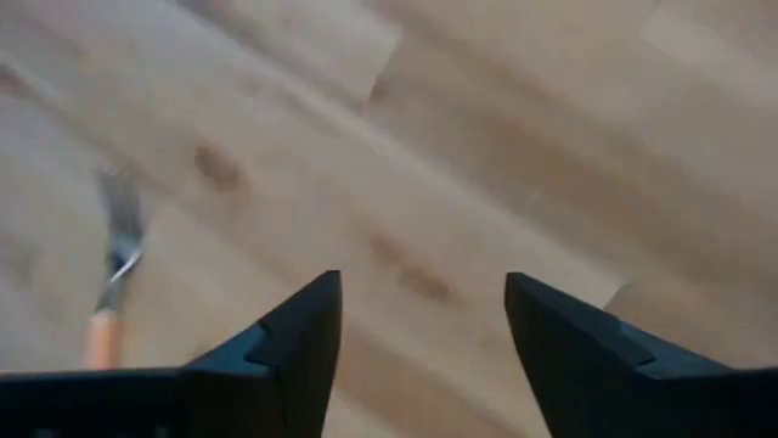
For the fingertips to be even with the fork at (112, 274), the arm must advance 122 mm.
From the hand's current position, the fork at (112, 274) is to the left.
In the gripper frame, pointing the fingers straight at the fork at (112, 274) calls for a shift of 189 mm to the left and 63 mm down.
